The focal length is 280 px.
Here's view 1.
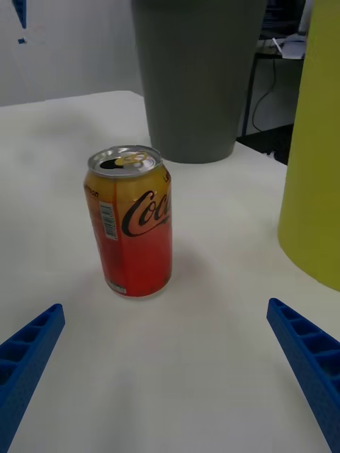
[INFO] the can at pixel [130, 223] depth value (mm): 197
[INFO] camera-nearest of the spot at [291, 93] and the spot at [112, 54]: spot at [112, 54]
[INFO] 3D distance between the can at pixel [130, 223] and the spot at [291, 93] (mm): 2780
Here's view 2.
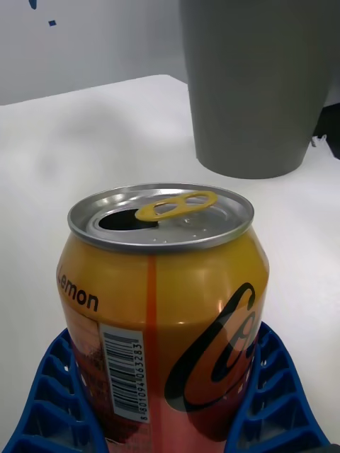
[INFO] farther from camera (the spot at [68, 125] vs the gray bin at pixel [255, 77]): spot at [68, 125]
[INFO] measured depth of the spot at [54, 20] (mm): 1227
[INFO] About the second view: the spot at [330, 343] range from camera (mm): 202
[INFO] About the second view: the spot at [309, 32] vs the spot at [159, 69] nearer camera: spot at [309, 32]
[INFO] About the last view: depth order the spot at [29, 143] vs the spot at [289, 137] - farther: spot at [29, 143]
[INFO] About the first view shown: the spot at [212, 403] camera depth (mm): 183
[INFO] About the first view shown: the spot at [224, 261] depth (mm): 293
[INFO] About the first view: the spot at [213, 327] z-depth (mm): 229
